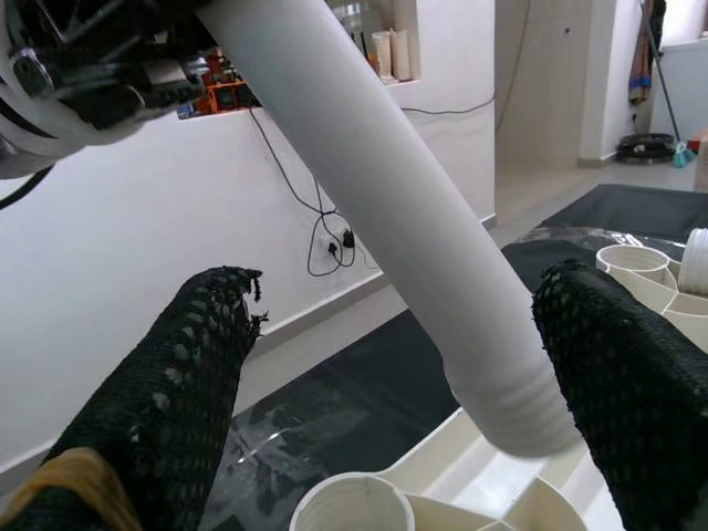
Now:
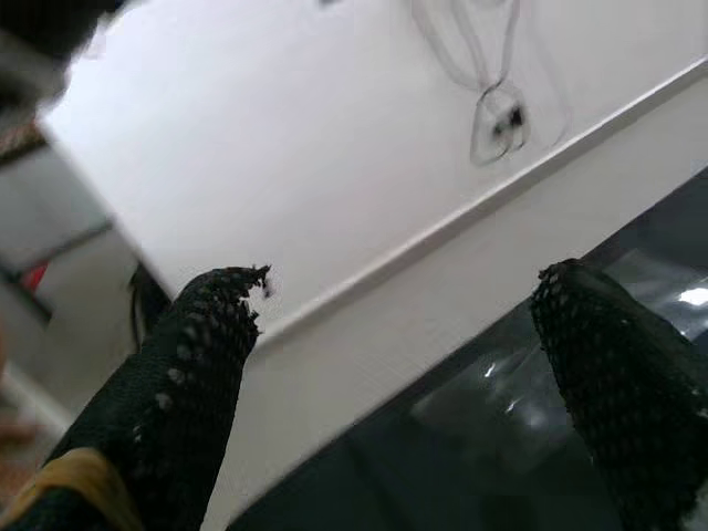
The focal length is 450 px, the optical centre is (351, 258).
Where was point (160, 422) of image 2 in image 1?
on the gripper
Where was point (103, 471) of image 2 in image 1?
on the gripper
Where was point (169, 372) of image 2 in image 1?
on the gripper
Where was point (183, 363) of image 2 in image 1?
on the gripper
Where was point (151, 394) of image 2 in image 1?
on the gripper
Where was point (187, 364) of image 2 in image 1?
on the gripper
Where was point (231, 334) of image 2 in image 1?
on the gripper
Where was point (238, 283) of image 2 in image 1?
on the gripper
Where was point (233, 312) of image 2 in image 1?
on the gripper
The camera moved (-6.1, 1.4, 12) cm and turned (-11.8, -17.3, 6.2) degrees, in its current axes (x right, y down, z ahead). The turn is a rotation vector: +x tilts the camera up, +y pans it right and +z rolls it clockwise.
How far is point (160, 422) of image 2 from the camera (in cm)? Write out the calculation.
In image 1: it moves with the camera, so can't triangulate
Depth: about 6.1 cm
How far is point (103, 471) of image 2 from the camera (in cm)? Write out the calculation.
In image 1: it moves with the camera, so can't triangulate
Depth: about 5.8 cm
